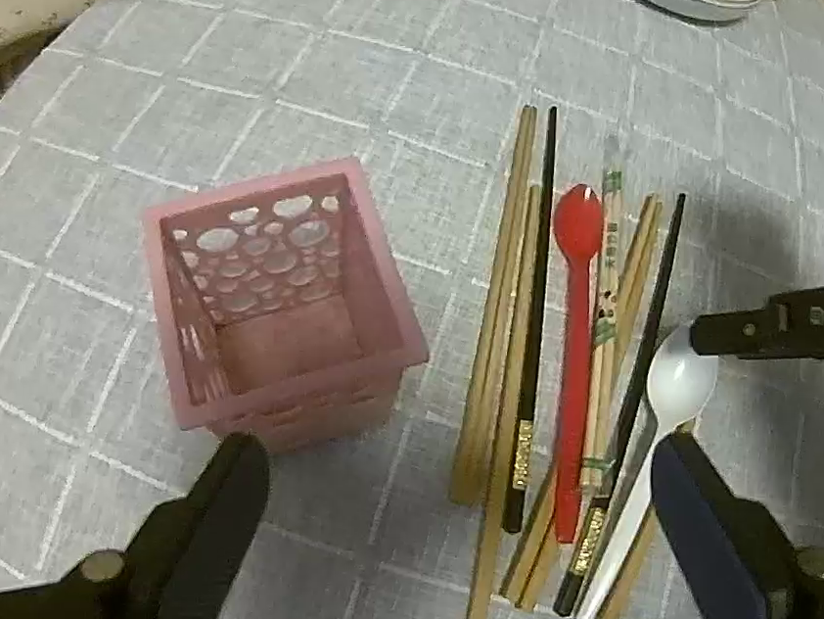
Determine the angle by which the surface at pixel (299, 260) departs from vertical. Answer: 2°.
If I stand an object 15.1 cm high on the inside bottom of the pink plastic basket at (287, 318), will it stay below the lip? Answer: No.
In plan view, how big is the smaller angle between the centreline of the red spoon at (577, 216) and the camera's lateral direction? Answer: 85°.
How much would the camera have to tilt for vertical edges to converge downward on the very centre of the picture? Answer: 24°.
